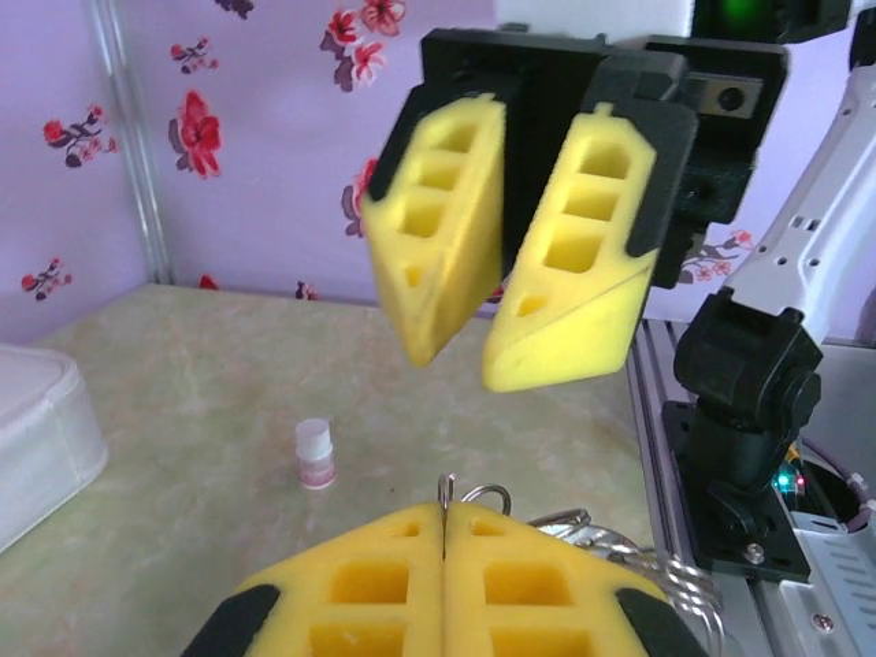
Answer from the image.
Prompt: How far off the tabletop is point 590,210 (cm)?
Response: roughly 27.4 cm

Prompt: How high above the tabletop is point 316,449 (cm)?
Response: roughly 3.8 cm

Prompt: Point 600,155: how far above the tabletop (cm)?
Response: roughly 28.4 cm

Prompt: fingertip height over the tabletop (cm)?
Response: roughly 23.3 cm

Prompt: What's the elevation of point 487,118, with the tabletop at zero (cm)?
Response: roughly 29.1 cm

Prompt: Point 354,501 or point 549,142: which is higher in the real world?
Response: point 549,142

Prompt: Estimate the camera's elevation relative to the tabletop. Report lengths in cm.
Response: roughly 30.1 cm

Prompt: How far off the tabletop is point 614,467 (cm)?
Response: roughly 0.0 cm

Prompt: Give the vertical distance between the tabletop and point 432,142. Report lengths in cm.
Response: roughly 28.5 cm

